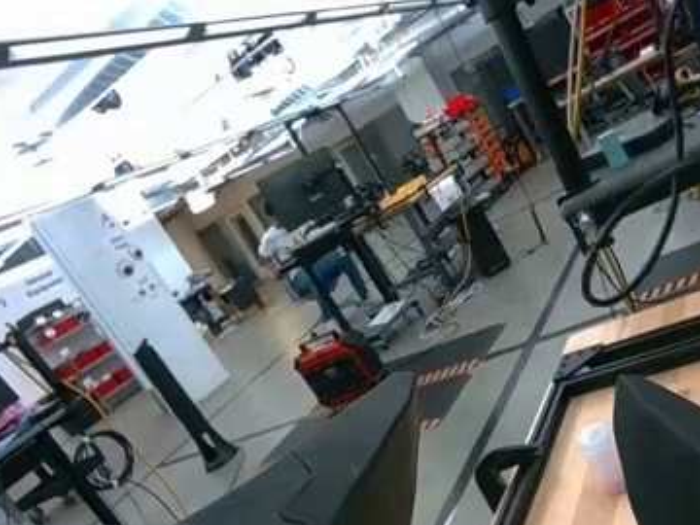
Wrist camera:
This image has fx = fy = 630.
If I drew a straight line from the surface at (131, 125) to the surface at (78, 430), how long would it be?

I get 333 cm.

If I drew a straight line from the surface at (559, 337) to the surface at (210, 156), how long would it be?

I get 399 cm.

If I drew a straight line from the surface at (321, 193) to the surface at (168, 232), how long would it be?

I get 201 cm.

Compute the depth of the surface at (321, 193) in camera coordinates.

Roughly 475 cm from the viewpoint.

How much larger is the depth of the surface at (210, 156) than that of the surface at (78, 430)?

By about 290 cm.

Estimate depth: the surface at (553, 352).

The surface at (553, 352) sits about 298 cm away.

